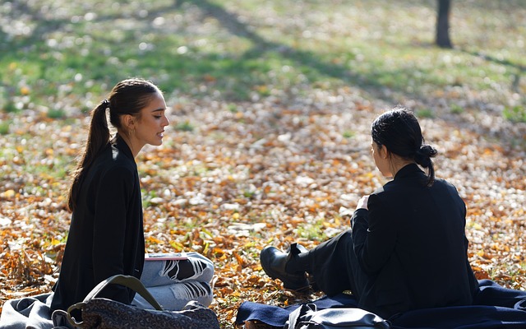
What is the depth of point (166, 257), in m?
8.132
